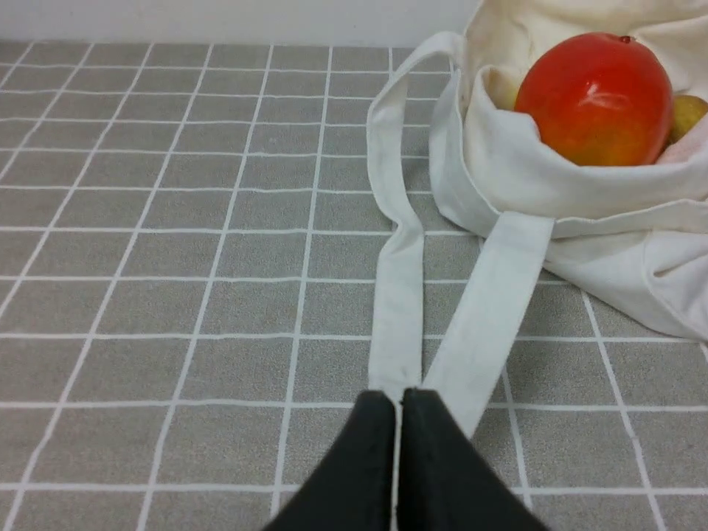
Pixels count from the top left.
dist point column 658, row 41 to point column 577, row 61? Measure in mm.
143mm

Less than 330mm between the lens and point column 123, row 99? Reply YES or NO.
NO

Find the real distance, not the image one, between point column 235, row 296 and point column 206, row 136. Measure in mm.
160mm

